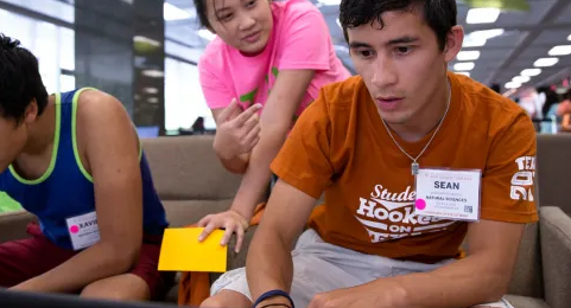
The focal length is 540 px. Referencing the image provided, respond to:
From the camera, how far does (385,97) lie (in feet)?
3.27

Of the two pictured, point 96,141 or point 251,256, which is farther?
point 96,141

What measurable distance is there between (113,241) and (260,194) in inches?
15.5

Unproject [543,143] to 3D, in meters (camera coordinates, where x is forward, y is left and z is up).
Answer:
(2.81, -1.30, 0.05)

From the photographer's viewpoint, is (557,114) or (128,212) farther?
(557,114)

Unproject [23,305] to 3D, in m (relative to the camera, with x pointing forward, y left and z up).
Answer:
(0.32, 0.16, -0.09)

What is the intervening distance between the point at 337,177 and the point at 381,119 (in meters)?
0.16

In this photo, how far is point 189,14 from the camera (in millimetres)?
9161

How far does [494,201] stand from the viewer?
104cm

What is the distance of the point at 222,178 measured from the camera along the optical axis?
80.0 inches

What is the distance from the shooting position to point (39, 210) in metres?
1.35

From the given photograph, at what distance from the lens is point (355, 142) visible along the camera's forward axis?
114 cm

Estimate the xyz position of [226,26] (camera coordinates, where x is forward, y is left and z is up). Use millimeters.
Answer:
(1497, 168, 362)

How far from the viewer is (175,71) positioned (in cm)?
1283

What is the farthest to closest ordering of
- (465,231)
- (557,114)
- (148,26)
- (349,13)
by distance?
(557,114)
(148,26)
(465,231)
(349,13)

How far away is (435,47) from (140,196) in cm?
73

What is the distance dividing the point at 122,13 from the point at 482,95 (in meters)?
4.66

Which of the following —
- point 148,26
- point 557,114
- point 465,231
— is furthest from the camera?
point 557,114

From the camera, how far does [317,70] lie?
1.58 metres

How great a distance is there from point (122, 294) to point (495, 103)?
884 millimetres

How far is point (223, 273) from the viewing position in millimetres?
1257

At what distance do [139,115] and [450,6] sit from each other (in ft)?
15.3

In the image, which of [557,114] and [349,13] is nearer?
[349,13]
